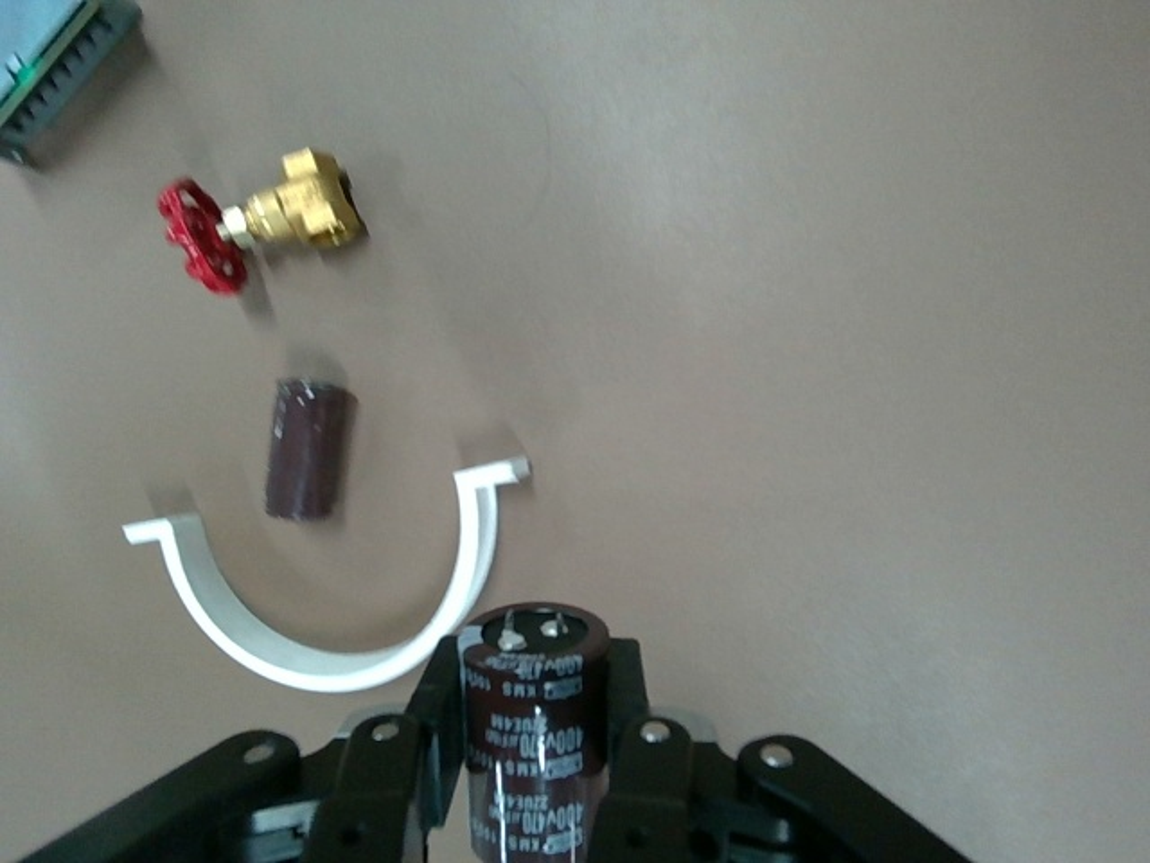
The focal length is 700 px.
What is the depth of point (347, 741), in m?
0.117
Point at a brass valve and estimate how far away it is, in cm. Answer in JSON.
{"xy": [272, 207], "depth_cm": 29.9}
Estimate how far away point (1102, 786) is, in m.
0.281
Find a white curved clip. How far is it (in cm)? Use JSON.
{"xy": [324, 671], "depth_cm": 32.4}
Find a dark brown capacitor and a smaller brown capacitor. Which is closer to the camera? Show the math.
Dark brown capacitor: at (534, 720), depth ≈ 12.8 cm
Smaller brown capacitor: at (304, 450), depth ≈ 31.0 cm
Compare the depths: 12.8 < 31.0
Closer to the camera: dark brown capacitor
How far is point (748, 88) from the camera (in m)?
0.282
